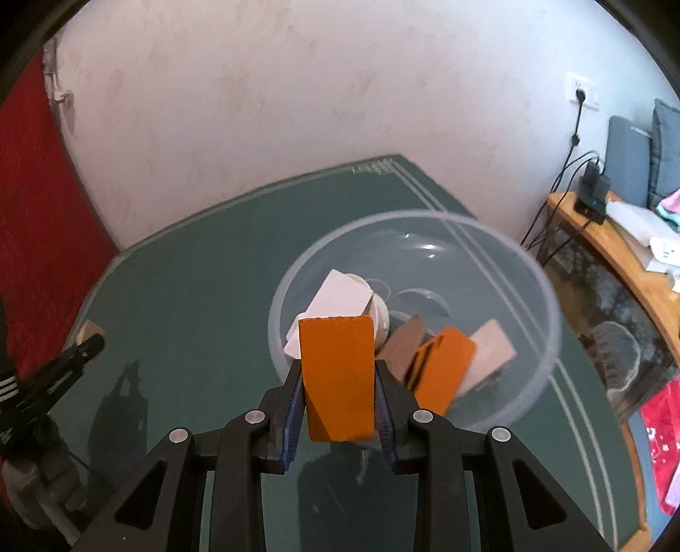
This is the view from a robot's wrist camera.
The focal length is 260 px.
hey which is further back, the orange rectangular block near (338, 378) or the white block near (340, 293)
I'd go with the white block.
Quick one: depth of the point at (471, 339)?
That's 15.1 cm.
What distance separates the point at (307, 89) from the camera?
The point at (307, 89) sits about 38.6 cm away.
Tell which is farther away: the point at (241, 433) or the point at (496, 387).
the point at (496, 387)
